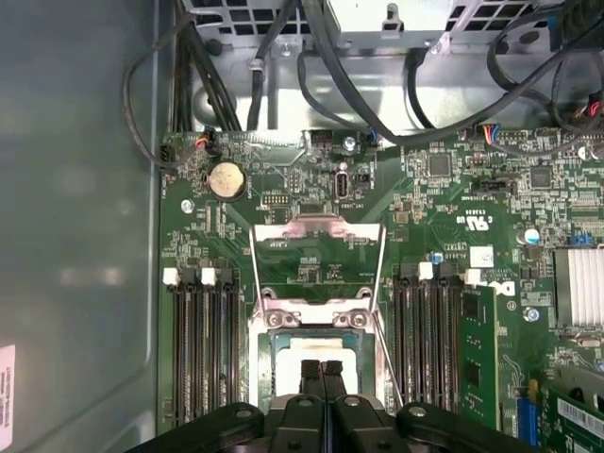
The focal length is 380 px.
**Question:** Depth estimate for the cover near (x=298, y=227), please. (Unit: centimeters) Tell me briefly.
**Answer:** Estimated at 21.4cm.

**Question:** i need the depth for the spot at (x=353, y=265)
(Unit: centimeters) Tell me briefly.
**Answer:** Around 21.3cm.

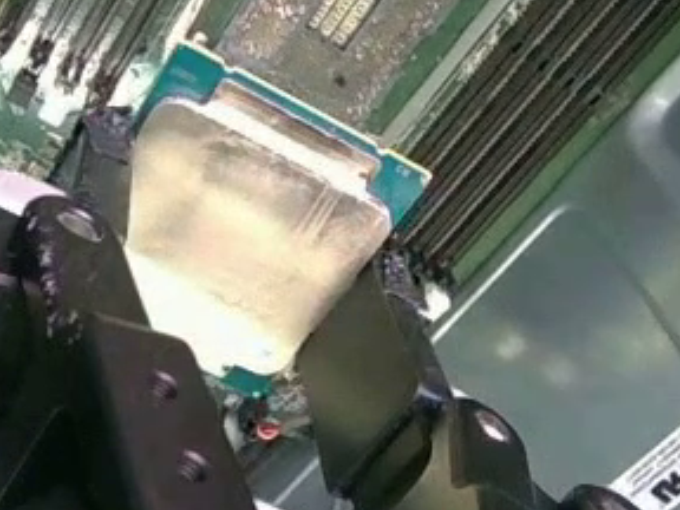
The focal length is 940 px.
**Question:** Depth estimate for the cpu near (x=253, y=225), please. (Unit: centimeters) Tell me briefly.
**Answer:** Estimated at 14.6cm.

**Question:** i need the depth for the spot at (x=3, y=83)
(Unit: centimeters) Tell me briefly.
**Answer:** Around 26.6cm.

